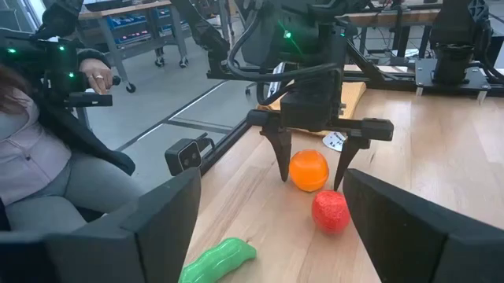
### Of the statements the small white tag @ <335, 138> is nearer or the green pod @ <223, 259> is nearer, regarding closeness to the lens, which one holds?
the green pod is nearer

### Sliding the small white tag @ <335, 138> straight sideways in the image until it meets the green pod @ <223, 259>, which direction would it travel: right or left?
left

### If the aim is to nudge the green pod @ <223, 259> so it ends up further from the small white tag @ <335, 138>, should the gripper contact the green pod @ <223, 259> on its left or right side from the camera's perspective?
right

### If the camera's near clipping plane were pushed steadily outward, which of the small white tag @ <335, 138> or the green pod @ <223, 259> would get clipped first?
the green pod

